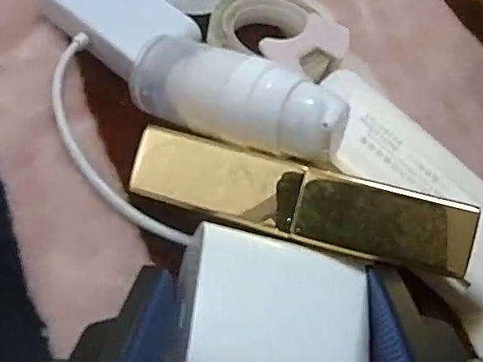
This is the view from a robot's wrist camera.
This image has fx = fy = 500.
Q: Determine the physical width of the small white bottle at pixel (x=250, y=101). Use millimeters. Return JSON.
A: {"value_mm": 23}
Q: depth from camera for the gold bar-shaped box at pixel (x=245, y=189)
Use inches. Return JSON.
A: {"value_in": 4.9}
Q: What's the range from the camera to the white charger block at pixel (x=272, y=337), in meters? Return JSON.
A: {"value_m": 0.100}
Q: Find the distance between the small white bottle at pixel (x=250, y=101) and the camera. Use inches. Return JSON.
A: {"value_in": 5.0}
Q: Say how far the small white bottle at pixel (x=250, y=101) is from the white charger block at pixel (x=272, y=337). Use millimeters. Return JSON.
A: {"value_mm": 58}
